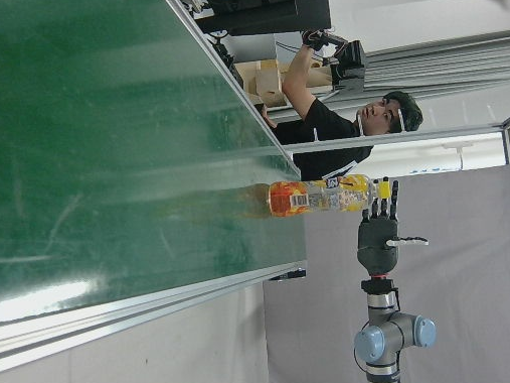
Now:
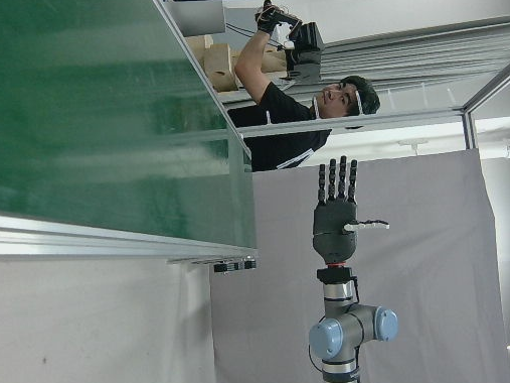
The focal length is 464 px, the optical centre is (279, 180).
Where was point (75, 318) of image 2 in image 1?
[165, 327]
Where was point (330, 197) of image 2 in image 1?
[373, 214]
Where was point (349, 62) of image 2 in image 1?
[394, 70]
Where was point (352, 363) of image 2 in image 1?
[393, 366]
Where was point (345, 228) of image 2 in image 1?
[387, 243]
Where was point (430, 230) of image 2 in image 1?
[469, 242]
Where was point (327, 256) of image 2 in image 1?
[371, 268]
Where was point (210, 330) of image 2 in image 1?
[264, 330]
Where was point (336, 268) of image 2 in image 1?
[379, 280]
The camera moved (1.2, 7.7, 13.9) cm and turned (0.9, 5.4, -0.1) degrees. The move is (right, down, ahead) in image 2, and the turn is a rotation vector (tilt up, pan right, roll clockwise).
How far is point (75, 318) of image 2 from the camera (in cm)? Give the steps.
Match in image 1: (165, 327)
Lens distortion: small
Without the rotation = (165, 327) rotated by (-0.9, -5.4, 0.1) degrees = (116, 339)
Shift in x = 116 - 75 = 41 px
Pixels from centre = 116 - 279 = -163 px
Depth = (focal length * move right - pixels from centre * move ahead) / shift = (464 * 1.2 - (-163) * 13.9) / 41 = (556.8 - (-2265.7)) / 41 = 2822.5 / 41 = 68.8 cm
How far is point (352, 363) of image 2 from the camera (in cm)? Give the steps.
Match in image 1: (393, 366)
Lens distortion: small
Without the rotation = (393, 366) rotated by (-0.9, -5.4, 0.1) degrees = (348, 371)
Shift in y = 371 - 363 = 8 px, too small to triangulate
Depth ≈ 100.8 cm
